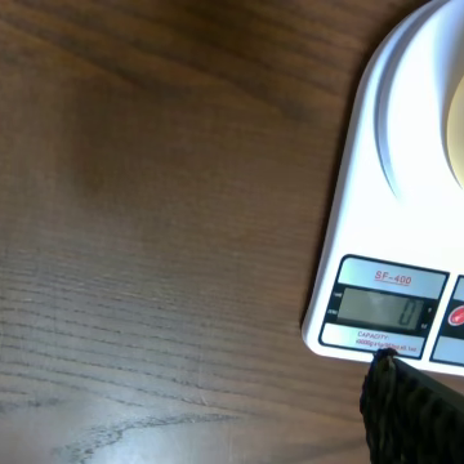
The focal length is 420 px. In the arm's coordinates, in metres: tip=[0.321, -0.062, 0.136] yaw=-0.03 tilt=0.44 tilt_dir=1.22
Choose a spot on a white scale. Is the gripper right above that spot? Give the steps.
White scale: at (441, 282)
Where the gripper would land: (138, 281)
Offset right in the image ≈ 0.172 m
Offset up in the image ≈ 0.001 m
Image right, in the arm's axes = (cos(yaw), sin(yaw)) = (cos(-0.03), sin(-0.03)) = (1.000, -0.030)
Image up, in the arm's axes = (-sin(yaw), cos(yaw)) = (0.030, 1.000)
Move = offset right · image right + offset up · image up = 0.172 · (1.000, -0.030) + 0.001 · (0.030, 1.000) = (0.172, -0.004) m
Target = tip + move = (0.321, -0.062) + (0.172, -0.004) = (0.493, -0.066) m
Length of the move = √(0.172² + (-0.004)²) = 0.172 m
Lined up (within 0.02 m)? 0.172 ≥ 0.02, so no
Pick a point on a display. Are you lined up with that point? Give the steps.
Display: at (375, 308)
Where the gripper would land: (138, 281)
Offset right in the image ≈ 0.133 m
Offset up in the image ≈ -0.014 m
Image right, in the arm's axes = (cos(yaw), sin(yaw)) = (cos(-0.03), sin(-0.03)) = (1.000, -0.030)
Image up, in the arm's axes = (-sin(yaw), cos(yaw)) = (0.030, 1.000)
Move = offset right · image right + offset up · image up = 0.133 · (1.000, -0.030) + (-0.014) · (0.030, 1.000) = (0.133, -0.018) m
Target = tip + move = (0.321, -0.062) + (0.133, -0.018) = (0.454, -0.080) m
Length of the move = √(0.133² + (-0.018)²) = 0.134 m
Lined up (within 0.02 m)? 0.134 ≥ 0.02, so no
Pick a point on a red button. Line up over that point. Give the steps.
Red button: at (462, 313)
Where the gripper would land: (138, 281)
Offset right in the image ≈ 0.189 m
Offset up in the image ≈ -0.018 m
Image right, in the arm's axes = (cos(yaw), sin(yaw)) = (cos(-0.03), sin(-0.03)) = (1.000, -0.030)
Image up, in the arm's axes = (-sin(yaw), cos(yaw)) = (0.030, 1.000)
Move = offset right · image right + offset up · image up = 0.189 · (1.000, -0.030) + (-0.018) · (0.030, 1.000) = (0.188, -0.024) m
Target = tip + move = (0.321, -0.062) + (0.188, -0.024) = (0.509, -0.086) m
Length of the move = √(0.188² + (-0.024)²) = 0.190 m
Lined up before the move (within 0.02 m)? 0.190 ≥ 0.02, so no
